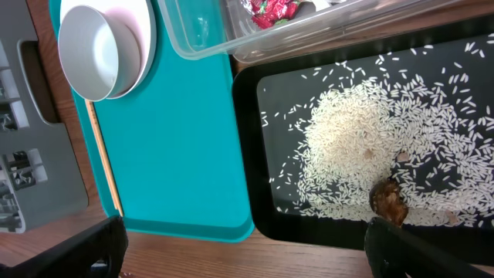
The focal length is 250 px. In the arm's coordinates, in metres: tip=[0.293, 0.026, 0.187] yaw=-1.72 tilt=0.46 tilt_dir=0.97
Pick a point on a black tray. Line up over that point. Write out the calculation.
Black tray: pixel (245, 139)
Where the gripper would land: (320, 133)
Error right in the picture: about -0.079 m
Error up in the picture: about -0.012 m
Picture right, in the arm's axes = (cos(yaw), sin(yaw)) = (cos(-1.72), sin(-1.72)) = (-0.149, -0.989)
Picture up, in the arm's axes = (-sin(yaw), cos(yaw)) = (0.989, -0.149)
Move = error right * picture right + error up * picture up = -0.079 * (-0.149, -0.989) + (-0.012) * (0.989, -0.149) = (0.000, 0.080) m
Goal = tip + move = (0.293, 0.026) + (0.000, 0.080) = (0.293, 0.106) m
Length of the move = sqrt(0.000^2 + 0.080^2) = 0.080 m
Lined up to begin with (within 0.02 m)? 0.080 >= 0.02, so no
